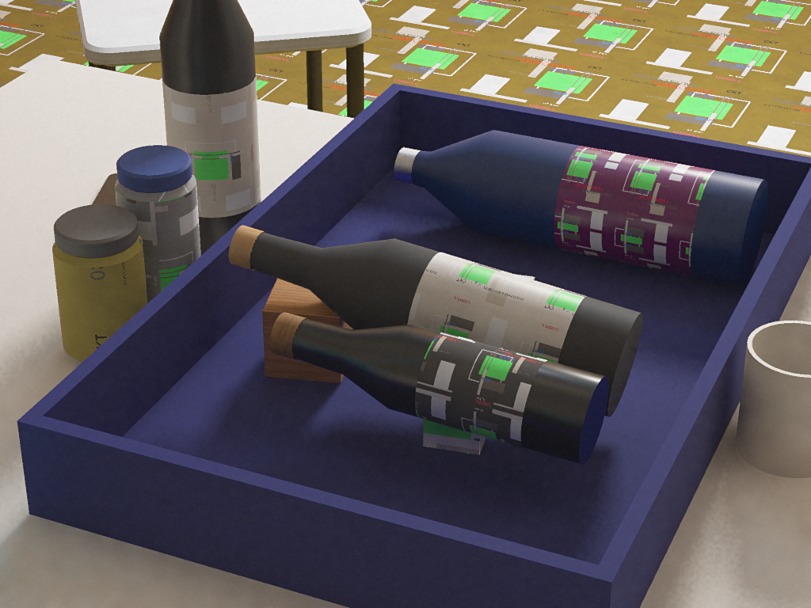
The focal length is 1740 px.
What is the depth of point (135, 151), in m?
1.33
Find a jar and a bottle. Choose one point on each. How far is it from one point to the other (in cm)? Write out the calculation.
Jar: at (97, 275), depth ≈ 127.1 cm
Bottle: at (452, 300), depth ≈ 120.9 cm
Gap across the image ≈ 25.9 cm
Depth gap = 127.1 - 120.9 = 6.2 cm
Total distance = sqrt(gap across the image^2 + depth gap^2) = sqrt(25.9^2 + 6.2^2) = 26.6 cm
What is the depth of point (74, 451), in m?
1.11
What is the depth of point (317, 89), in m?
3.11
